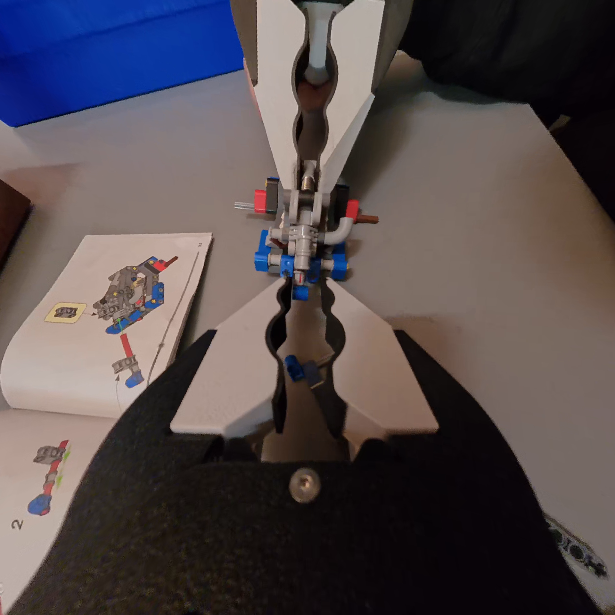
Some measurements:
### How far is pixel (x=250, y=384) from me, looking through this camera? Give it in cm.
7.5 centimeters

### Depth comparison between pixel (x=603, y=126) and pixel (x=238, y=425): which is farther?
pixel (x=603, y=126)

### depth of pixel (x=309, y=430)
Give it in cm.
14.2 centimeters

### Checking: how far is pixel (x=27, y=101) from my camera right now? Give it in cm.
25.3 centimeters

### From the camera's point of view, is pixel (x=424, y=117) more than 9 centimeters away?
yes

### Depth reading at pixel (x=432, y=72)? Give it in cm.
22.5 centimeters

### Pixel (x=309, y=430) from pixel (x=603, y=126), distance? Give it in cm.
29.0 centimeters

